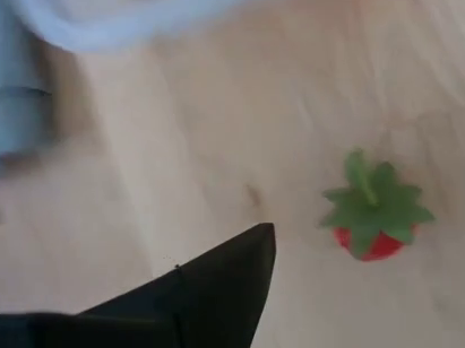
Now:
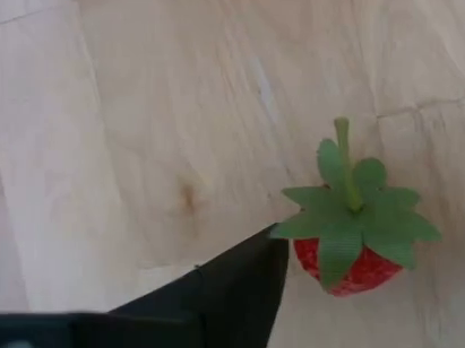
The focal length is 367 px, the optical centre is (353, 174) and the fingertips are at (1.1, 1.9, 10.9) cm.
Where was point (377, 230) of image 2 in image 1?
[390, 219]
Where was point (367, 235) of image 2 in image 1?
[382, 224]
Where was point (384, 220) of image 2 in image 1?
[394, 212]
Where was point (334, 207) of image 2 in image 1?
[358, 205]
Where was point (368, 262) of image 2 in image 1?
[384, 242]
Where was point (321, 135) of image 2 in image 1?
[348, 143]
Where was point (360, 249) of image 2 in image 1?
[378, 234]
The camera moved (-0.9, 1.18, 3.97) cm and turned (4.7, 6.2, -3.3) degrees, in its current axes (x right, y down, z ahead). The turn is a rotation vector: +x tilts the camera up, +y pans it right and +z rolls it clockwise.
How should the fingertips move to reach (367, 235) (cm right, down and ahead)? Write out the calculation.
Match in image 1: (382, 224)
Lens distortion: small
Without the rotation = (382, 224) rotated by (-4.7, -6.2, 3.3) degrees = (339, 255)
Parallax in x = 339 - 367 = -28 px
Pixels from centre = 339 - 353 = -14 px
Depth = (focal length * move right - pixels from centre * move ahead) / parallax = (367 * (-0.9) - (-14) * 3.97) / (-28) = (-330.3 - (-55.58)) / (-28) = -274.72 / (-28) = 9.8 cm
Right of the camera = (x - centre x) * depth / focal length = (367 - 353) * 9.8 / 367 = 0.4 cm
Down from the camera = (y - centre y) * depth / focal length = (235 - 174) * 9.8 / 367 = 1.6 cm
Offset = (right, down, depth) - fingertips = (0.4, 1.6, 9.8) - (1.1, 1.9, 10.9) = (-0.7, -0.3, -1.1) cm
Would the fingertips close on that exact spot? yes
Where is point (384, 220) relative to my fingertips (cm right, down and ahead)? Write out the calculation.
Match in image 1: (394, 212)
Lens distortion: small
Without the rotation = (394, 212) rotated by (-4.7, -6.2, 3.3) degrees = (351, 244)
Parallax in x = 351 - 384 = -33 px
Pixels from centre = 351 - 353 = -2 px
Depth = (focal length * move right - pixels from centre * move ahead) / parallax = (367 * (-0.9) - (-2) * 3.97) / (-33) = (-330.3 - (-7.94)) / (-33) = -322.36 / (-33) = 9.8 cm
Right of the camera = (x - centre x) * depth / focal length = (384 - 353) * 9.8 / 367 = 0.8 cm
Down from the camera = (y - centre y) * depth / focal length = (220 - 174) * 9.8 / 367 = 1.2 cm
Offset = (right, down, depth) - fingertips = (0.8, 1.2, 9.8) - (1.1, 1.9, 10.9) = (-0.3, -0.7, -1.1) cm
Would the fingertips close on that exact spot? yes
